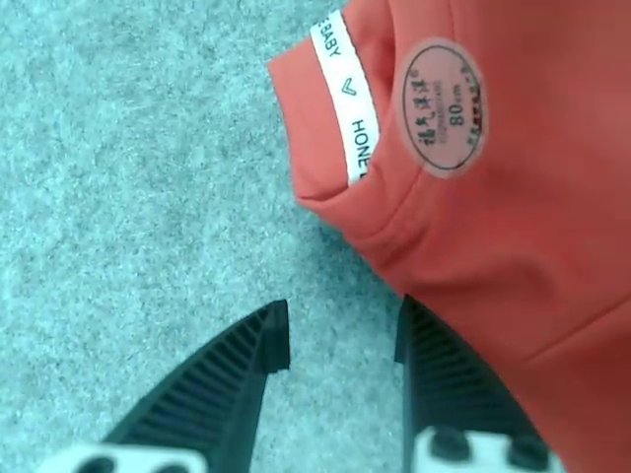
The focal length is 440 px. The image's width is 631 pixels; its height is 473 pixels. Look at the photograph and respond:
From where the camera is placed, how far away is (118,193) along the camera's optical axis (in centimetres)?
17.3

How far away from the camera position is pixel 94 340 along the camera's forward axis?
6.87 inches

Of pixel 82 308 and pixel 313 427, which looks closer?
pixel 313 427

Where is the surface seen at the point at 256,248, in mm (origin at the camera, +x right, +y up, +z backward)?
(-20, -4, -159)

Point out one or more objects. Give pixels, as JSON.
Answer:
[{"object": "round sticker", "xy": [444, 108]}, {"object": "white label", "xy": [347, 94]}]

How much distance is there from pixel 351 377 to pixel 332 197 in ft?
0.222

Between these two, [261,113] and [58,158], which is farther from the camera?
[58,158]

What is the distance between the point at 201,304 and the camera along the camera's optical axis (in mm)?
163

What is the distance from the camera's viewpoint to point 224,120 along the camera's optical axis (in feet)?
0.539

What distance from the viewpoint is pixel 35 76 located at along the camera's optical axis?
0.611 feet

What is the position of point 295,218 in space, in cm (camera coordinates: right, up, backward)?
(-0.6, 0.7, -15.6)

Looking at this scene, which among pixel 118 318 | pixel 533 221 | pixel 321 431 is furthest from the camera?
pixel 118 318

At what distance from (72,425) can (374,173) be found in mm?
156

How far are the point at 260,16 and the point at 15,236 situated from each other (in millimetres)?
134

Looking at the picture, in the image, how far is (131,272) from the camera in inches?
6.71

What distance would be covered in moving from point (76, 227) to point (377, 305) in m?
0.122

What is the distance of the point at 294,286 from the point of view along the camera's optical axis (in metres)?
0.155

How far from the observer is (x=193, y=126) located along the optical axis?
0.548 feet
